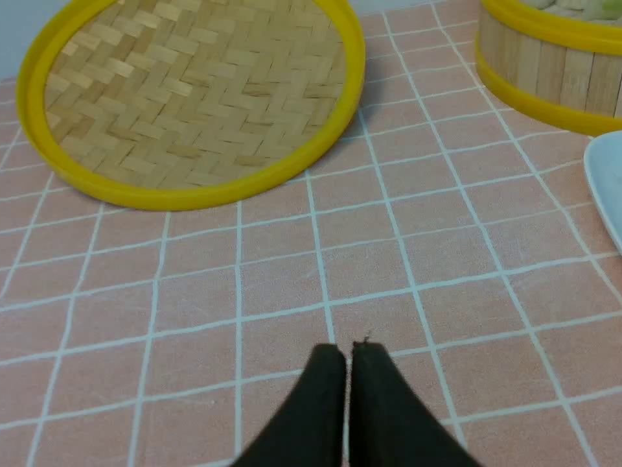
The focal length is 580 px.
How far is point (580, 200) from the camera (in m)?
0.343
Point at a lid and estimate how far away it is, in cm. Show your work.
Location: (190, 104)
Edges: (17, 105), (357, 105)
Apparent span = 357 - 17 = 340 px
Physical span ≈ 23.4 cm
Distance = focal length * physical span / apparent span = 580 * 23.4 / 340 = 39.9 cm
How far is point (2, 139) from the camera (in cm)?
47.1
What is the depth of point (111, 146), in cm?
40.3
